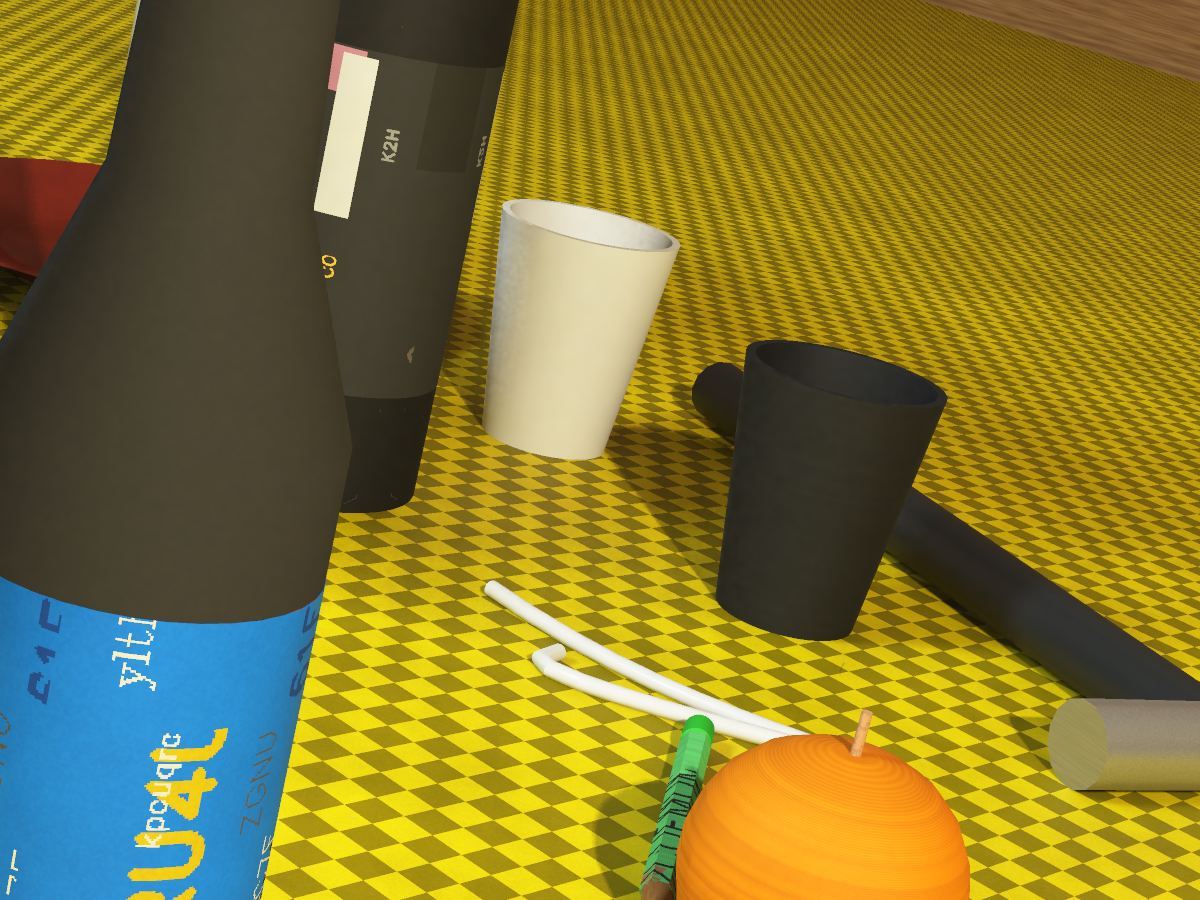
The depth of the cup located at (568, 323) is 86.8 centimeters.
The camera sees the spot at (606, 450) at a depth of 91.4 centimeters.
Between the spot at (522, 218) and the spot at (283, 813), the one lying at greater depth is the spot at (522, 218).
The spot at (1076, 291) lies at roughly 148.3 centimeters from the camera.
From the camera's viewpoint, the farther of the spot at (49, 878) and the spot at (270, 862) is the spot at (270, 862).
The segment joining the spot at (49, 878) and the cup located at (568, 323) has a length of 51.7 centimeters.
The photo places the spot at (330, 30) at a depth of 35.8 centimeters.
